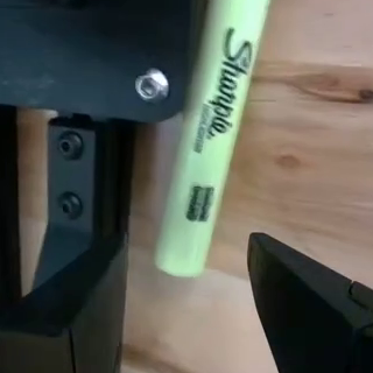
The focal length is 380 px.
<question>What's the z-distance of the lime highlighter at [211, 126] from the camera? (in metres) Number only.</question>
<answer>0.113</answer>
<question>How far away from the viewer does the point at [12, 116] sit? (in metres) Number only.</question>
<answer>0.150</answer>
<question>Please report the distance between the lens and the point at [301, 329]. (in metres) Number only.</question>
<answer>0.079</answer>
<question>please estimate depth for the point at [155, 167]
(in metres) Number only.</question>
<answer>0.139</answer>
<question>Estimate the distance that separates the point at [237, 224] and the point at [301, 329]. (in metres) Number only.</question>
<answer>0.059</answer>
